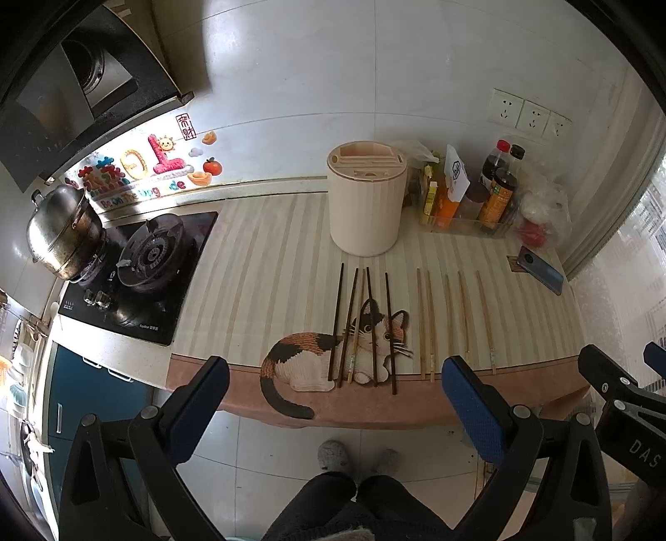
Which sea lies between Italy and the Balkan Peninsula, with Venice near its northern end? The Adriatic Sea lies between Italy and the Balkan Peninsula.
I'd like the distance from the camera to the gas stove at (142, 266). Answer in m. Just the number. 0.521
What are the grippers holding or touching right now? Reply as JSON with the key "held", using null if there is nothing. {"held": null}
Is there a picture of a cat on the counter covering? Yes, a calico cat.
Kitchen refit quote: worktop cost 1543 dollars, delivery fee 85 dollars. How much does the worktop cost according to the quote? 1543 dollars
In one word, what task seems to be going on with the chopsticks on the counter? Sorting
